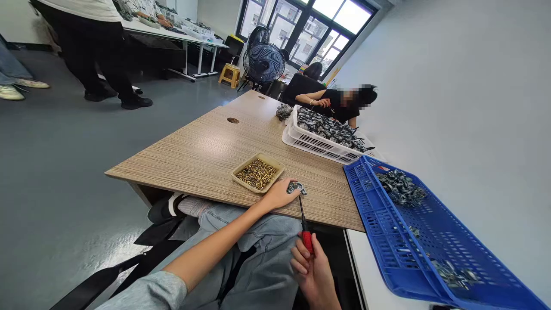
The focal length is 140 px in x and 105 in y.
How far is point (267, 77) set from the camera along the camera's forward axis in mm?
1591

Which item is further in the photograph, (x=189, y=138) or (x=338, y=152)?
(x=338, y=152)

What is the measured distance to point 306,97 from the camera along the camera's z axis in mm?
1296

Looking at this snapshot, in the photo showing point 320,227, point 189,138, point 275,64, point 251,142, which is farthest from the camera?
point 275,64

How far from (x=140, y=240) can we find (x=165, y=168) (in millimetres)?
800

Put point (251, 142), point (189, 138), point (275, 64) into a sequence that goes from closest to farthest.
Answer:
point (189, 138)
point (251, 142)
point (275, 64)

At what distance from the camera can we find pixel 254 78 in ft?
5.115

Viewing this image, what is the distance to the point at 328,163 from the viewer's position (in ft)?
2.469

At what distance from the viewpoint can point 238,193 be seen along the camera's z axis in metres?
0.396

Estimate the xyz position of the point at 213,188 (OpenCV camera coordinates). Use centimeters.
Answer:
(-18.1, 12.5, 37.8)

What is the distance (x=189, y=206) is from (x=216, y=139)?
0.345 metres

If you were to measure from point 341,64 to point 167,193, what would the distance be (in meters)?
4.983

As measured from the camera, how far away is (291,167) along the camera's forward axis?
0.585m

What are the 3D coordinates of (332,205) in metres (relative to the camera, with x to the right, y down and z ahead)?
(0.205, 0.259, 0.517)

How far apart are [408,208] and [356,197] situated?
384 mm

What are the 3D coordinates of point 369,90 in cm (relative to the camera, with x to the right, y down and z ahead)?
(70.8, -65.4, 105.4)

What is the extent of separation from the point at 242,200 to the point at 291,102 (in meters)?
1.988

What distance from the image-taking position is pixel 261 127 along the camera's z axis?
2.494 feet

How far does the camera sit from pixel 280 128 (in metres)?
0.828

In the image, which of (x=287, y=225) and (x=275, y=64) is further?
(x=275, y=64)

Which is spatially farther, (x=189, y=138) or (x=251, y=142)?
(x=251, y=142)

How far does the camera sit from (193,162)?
16.24 inches

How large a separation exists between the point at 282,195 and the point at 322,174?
1.106 ft
